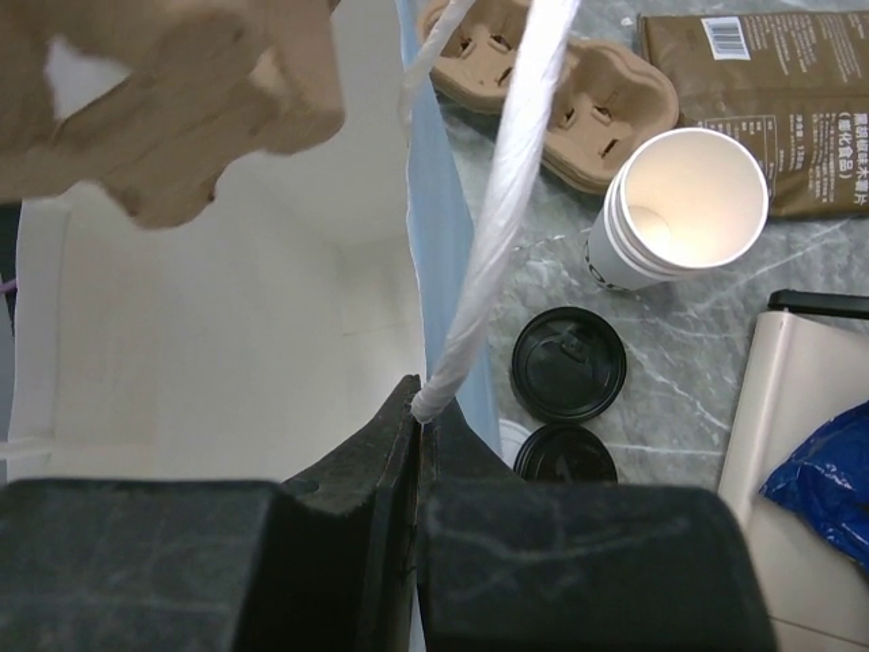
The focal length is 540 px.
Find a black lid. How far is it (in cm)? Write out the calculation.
Pixel: (568, 370)
Edges: (512, 364), (626, 364)
Apparent span = 626 - 512 = 114 px
True span ≈ 9.1 cm
Distance = focal length × true span / apparent span = 540 × 9.1 / 114 = 43.1 cm
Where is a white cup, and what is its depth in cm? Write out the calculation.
Pixel: (686, 204)
Edges: (648, 141), (693, 273)
Apparent span = √((693 - 648)² + (273 - 141)²) = 139 px
True span ≈ 8.5 cm
Distance = focal length × true span / apparent span = 540 × 8.5 / 139 = 33.0 cm
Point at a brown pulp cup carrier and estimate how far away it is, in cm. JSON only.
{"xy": [614, 102], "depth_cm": 44.0}
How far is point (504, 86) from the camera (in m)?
0.444
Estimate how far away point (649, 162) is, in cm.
33.7
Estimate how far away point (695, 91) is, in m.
0.440
